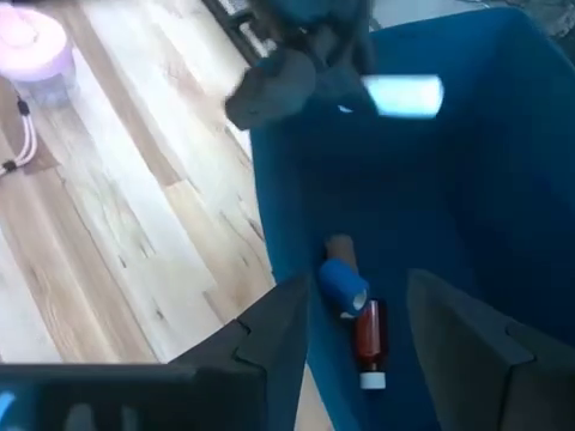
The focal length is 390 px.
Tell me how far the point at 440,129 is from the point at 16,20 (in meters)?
0.541

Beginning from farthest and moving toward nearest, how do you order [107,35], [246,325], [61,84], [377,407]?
[107,35] → [61,84] → [377,407] → [246,325]

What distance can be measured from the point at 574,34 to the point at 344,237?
2719 millimetres

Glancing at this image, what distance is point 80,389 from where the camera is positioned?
36 mm

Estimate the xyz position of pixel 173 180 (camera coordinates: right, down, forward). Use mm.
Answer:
(-154, -48, 544)

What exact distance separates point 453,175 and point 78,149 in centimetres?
50.9

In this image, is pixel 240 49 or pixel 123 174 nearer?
pixel 123 174

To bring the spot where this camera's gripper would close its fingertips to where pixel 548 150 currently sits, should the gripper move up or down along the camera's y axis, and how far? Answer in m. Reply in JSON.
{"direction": "up", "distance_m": 0.083}

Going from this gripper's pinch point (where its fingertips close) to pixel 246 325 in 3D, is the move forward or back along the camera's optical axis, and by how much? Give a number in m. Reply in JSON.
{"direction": "back", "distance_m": 0.036}

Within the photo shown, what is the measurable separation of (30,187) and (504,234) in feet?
1.905

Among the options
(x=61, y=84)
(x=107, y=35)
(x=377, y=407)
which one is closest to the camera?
(x=377, y=407)

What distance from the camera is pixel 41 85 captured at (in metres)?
0.509

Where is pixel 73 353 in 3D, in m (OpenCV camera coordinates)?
(-0.225, 0.147, 0.429)

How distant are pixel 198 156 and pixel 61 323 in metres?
0.268

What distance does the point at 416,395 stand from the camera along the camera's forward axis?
464mm

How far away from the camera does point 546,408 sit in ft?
0.154

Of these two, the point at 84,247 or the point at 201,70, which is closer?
the point at 84,247

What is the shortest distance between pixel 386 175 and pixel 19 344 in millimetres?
490

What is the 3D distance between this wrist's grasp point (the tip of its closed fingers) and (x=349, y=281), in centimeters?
33.1

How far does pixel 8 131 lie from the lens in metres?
0.528

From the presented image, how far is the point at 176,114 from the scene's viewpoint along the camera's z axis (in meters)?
0.594

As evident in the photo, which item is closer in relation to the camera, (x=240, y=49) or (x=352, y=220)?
(x=352, y=220)

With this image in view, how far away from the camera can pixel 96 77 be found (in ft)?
1.952

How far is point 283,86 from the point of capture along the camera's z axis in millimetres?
226

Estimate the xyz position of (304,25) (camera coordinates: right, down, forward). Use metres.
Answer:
(0.012, -0.121, 0.248)

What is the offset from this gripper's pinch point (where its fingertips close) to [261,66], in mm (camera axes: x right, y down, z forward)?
(-37, -116, 147)

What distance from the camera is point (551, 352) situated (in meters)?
0.057
